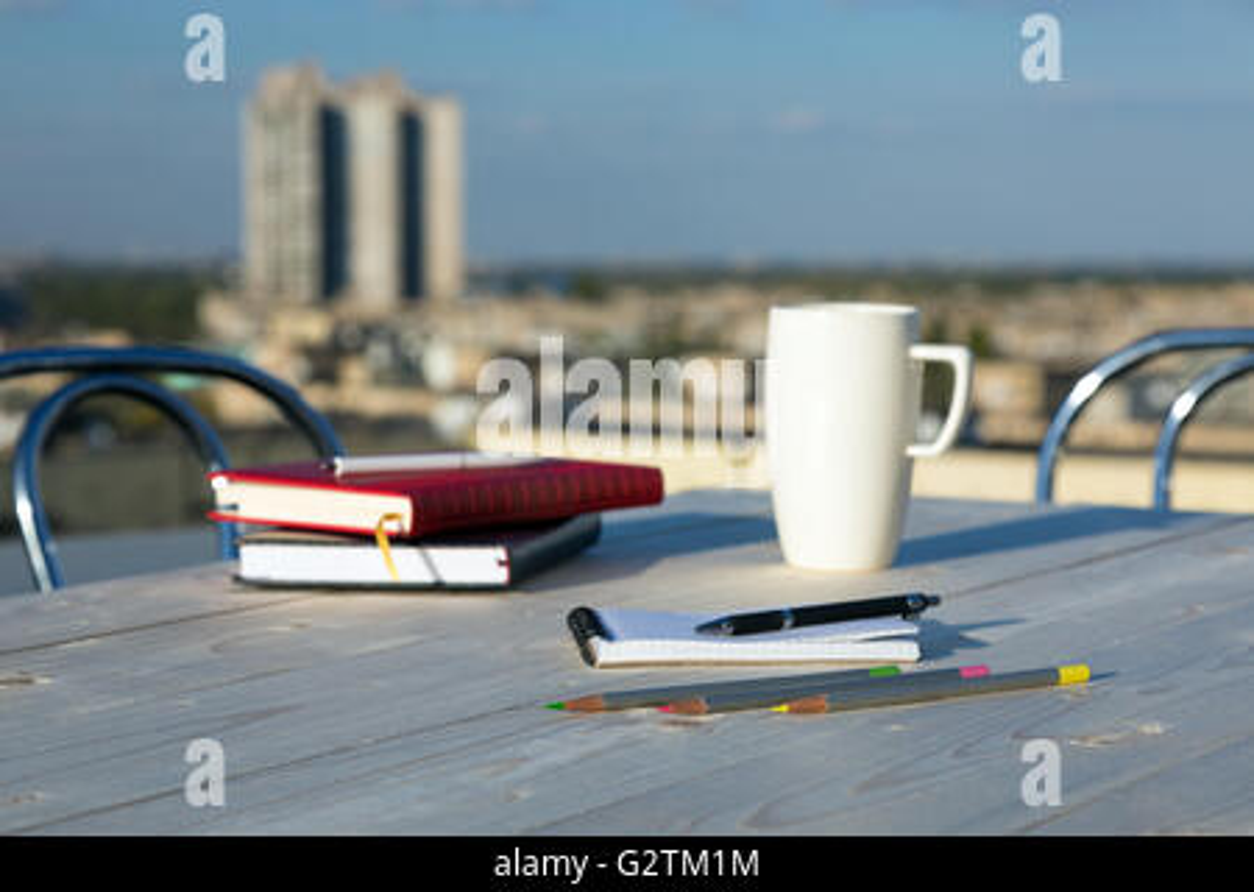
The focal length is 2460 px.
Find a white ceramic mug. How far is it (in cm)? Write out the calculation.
Pixel: (848, 427)
Opposite edges: (831, 567), (865, 305)
Size in the image = √((865 − 831)² + (567 − 305)²) = 264 px
Real size ≈ 12.8 cm
Distance = focal length × real size ÷ size in the image = 2460 × 12.8 ÷ 264 = 119.3 cm
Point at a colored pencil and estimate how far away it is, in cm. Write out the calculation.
Pixel: (720, 689)
Opposite edges: (547, 706), (898, 670)
Size in the image = √((898 − 547)² + (706 − 670)²) = 353 px
Real size ≈ 13.2 cm
Distance = focal length × real size ÷ size in the image = 2460 × 13.2 ÷ 353 = 92.0 cm
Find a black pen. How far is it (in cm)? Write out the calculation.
Pixel: (817, 614)
Opposite edges: (698, 628), (937, 600)
Size in the image = √((937 − 698)² + (628 − 600)²) = 241 px
Real size ≈ 10.0 cm
Distance = focal length × real size ÷ size in the image = 2460 × 10.0 ÷ 241 = 102.1 cm
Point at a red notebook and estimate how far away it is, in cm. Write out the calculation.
Pixel: (427, 497)
Opposite edges: (215, 503), (661, 486)
Size in the image = √((661 − 215)² + (503 − 486)²) = 446 px
Real size ≈ 21.1 cm
Distance = focal length × real size ÷ size in the image = 2460 × 21.1 ÷ 446 = 116.4 cm
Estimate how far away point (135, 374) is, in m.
1.538
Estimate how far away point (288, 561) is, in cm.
114.8
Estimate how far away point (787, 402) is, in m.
1.193
